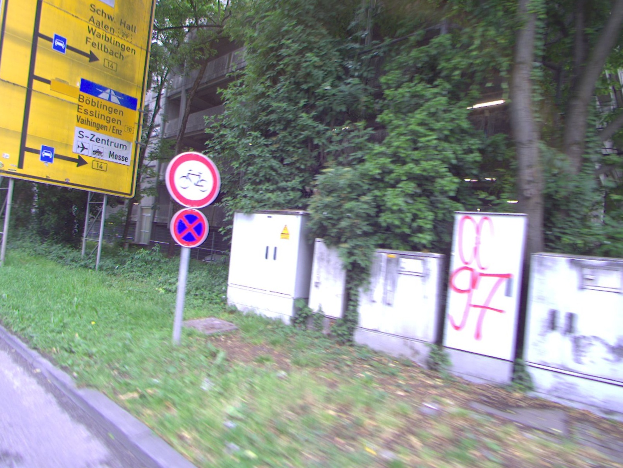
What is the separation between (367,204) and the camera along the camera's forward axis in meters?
5.33

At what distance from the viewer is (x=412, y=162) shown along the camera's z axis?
5.21 meters

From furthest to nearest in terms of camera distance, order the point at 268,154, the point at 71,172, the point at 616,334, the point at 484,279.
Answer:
the point at 71,172 → the point at 268,154 → the point at 484,279 → the point at 616,334

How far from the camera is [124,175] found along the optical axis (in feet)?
35.3

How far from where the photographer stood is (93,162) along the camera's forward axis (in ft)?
33.3

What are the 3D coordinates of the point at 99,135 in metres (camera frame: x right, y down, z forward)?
(-5.48, -2.44, 10.25)

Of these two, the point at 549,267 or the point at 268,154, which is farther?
the point at 268,154

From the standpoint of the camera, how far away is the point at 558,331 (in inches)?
161

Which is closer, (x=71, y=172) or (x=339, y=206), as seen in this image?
(x=339, y=206)

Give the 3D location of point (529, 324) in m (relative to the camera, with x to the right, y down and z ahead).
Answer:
(2.51, 0.99, 4.30)

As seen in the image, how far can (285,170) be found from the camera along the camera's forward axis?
7.03m

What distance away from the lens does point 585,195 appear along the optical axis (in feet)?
15.9

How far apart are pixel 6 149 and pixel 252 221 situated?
6.32m

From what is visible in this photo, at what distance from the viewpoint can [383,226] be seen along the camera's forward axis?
585cm

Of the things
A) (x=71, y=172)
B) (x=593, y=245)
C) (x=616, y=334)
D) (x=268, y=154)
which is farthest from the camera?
(x=71, y=172)

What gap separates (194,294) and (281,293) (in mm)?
2087

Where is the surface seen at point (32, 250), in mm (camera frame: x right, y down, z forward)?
(-8147, 468, 11500)

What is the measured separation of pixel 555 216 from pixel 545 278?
4.45ft

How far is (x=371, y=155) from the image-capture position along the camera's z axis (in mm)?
6737

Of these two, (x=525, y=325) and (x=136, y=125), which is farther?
(x=136, y=125)

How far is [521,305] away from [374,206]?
2.32m

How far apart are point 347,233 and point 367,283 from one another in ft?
2.44

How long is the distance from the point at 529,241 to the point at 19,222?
21349 mm
